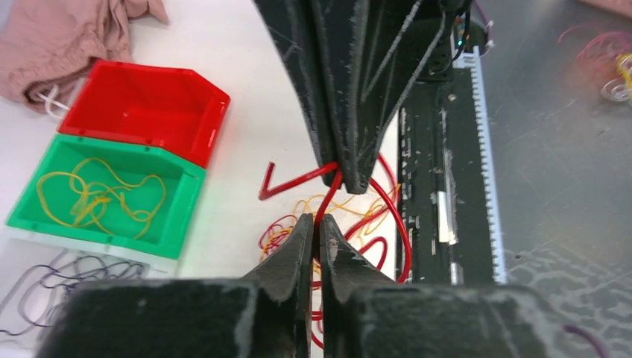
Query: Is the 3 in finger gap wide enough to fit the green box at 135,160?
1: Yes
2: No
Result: 2
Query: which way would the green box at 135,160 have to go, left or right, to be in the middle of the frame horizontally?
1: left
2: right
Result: 2
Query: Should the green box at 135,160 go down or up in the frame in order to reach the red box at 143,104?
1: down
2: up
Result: 2
